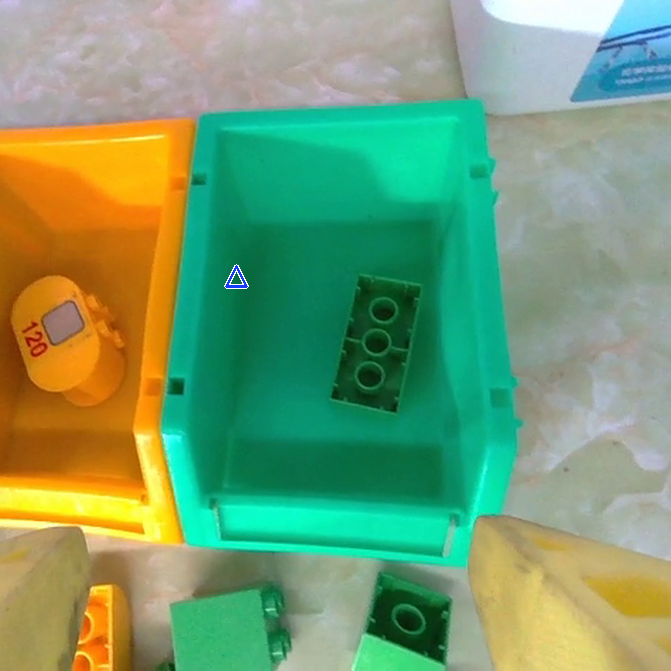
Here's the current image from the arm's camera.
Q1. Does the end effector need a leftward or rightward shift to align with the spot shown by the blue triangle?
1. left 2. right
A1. 1.

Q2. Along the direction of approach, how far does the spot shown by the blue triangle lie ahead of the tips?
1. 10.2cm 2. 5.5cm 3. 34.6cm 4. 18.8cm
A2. 4.

